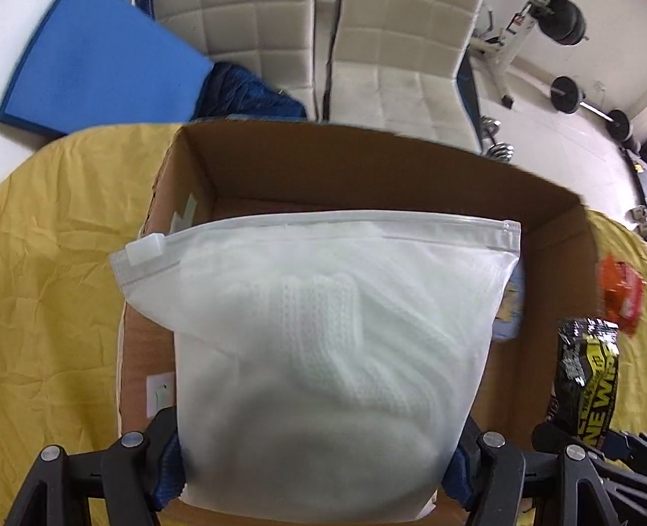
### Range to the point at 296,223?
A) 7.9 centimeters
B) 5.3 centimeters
A)

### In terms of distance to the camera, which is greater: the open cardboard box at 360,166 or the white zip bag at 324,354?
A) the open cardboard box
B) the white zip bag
A)

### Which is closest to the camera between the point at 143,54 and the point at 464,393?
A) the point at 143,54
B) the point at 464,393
B)

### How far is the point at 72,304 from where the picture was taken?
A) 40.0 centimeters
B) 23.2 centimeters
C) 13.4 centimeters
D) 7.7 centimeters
B)

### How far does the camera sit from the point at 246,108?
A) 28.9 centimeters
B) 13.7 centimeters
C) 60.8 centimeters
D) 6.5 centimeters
C)

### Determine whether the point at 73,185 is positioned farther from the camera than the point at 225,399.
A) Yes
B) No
A)

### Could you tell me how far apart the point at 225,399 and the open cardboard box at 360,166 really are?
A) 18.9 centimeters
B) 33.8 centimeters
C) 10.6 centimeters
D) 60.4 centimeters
A)

